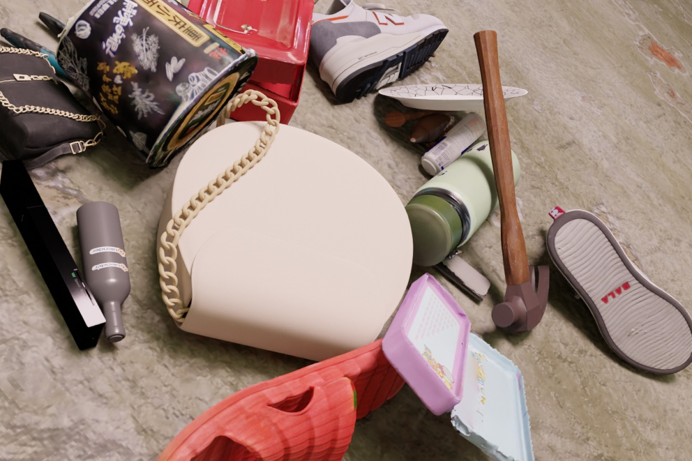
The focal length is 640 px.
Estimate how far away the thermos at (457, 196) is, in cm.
71.8
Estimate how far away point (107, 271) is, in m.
0.465
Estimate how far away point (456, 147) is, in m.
0.784
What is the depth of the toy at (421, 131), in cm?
81.5
